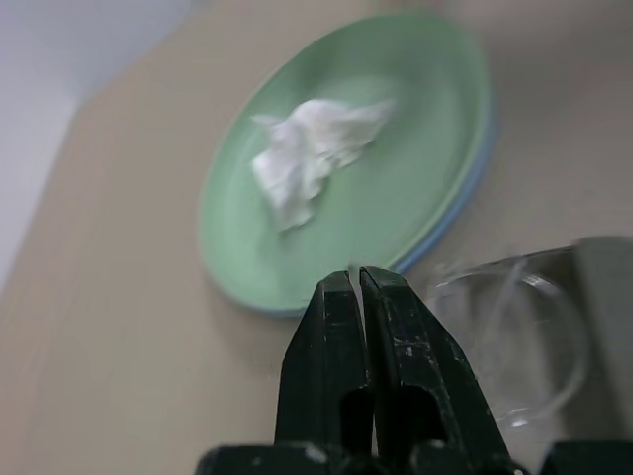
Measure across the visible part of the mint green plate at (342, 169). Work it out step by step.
Actual size ≈ 19.2 cm
Endpoints: (223, 289), (471, 41)
Size in pixels = √((471 − 223)² + (289 − 41)²) = 351 px
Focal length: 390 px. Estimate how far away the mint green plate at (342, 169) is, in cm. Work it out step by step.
Depth = focal length × actual size / size in pixels = 390 × 19.2 / 351 = 21.3 cm
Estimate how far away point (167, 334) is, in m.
0.279
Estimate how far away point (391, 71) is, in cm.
24.6
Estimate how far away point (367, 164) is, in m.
0.228
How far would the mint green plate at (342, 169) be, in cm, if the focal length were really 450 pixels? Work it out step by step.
Depth = focal length × actual size / size in pixels = 450 × 19.2 / 351 = 24.6 cm
